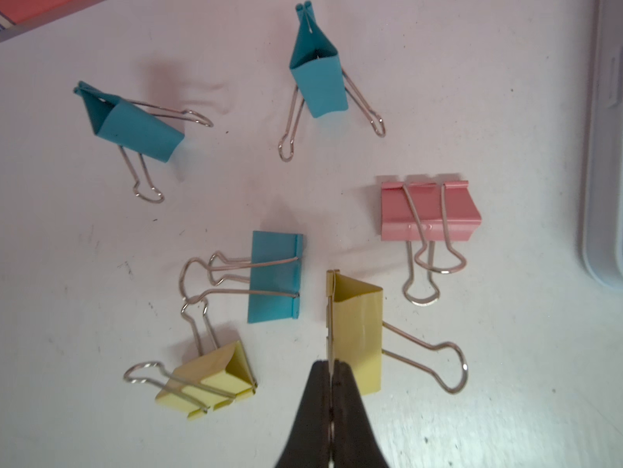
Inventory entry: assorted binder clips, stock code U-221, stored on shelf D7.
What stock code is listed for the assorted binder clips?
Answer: The stock code listed is U-221.
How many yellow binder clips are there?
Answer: There are two yellow binder clips.
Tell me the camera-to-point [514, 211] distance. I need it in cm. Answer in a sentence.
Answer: It's about 14.6 cm away.
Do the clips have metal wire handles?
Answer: Yes, they do.
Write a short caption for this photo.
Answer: Colorful binder clips on a white surface
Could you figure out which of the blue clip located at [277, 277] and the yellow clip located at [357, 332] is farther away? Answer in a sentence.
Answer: I'd go with the blue clip.
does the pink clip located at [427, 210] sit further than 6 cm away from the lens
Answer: Yep.
